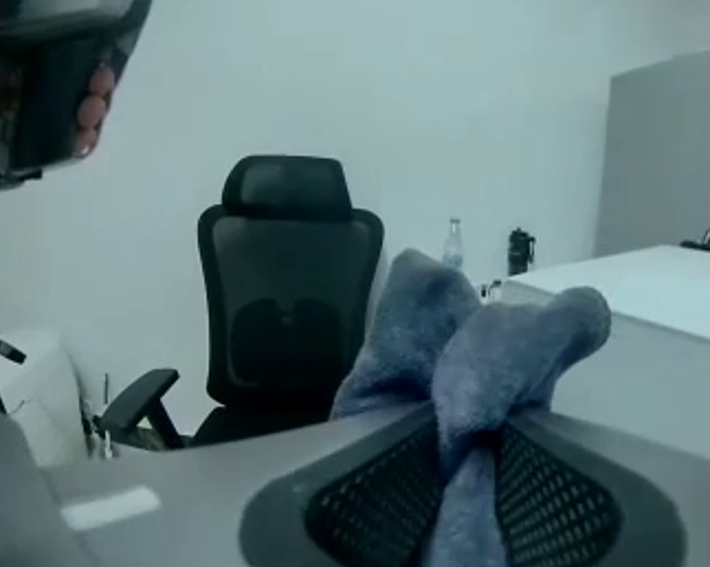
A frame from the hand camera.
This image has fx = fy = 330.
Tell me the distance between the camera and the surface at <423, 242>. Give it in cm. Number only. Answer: 101.9
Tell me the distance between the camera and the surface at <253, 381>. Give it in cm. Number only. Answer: 100.7
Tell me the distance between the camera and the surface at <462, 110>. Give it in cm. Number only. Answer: 89.1
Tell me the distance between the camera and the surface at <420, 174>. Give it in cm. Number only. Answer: 96.3
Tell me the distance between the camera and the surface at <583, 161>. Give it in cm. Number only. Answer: 86.8
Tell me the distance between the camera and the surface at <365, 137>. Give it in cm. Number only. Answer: 95.7
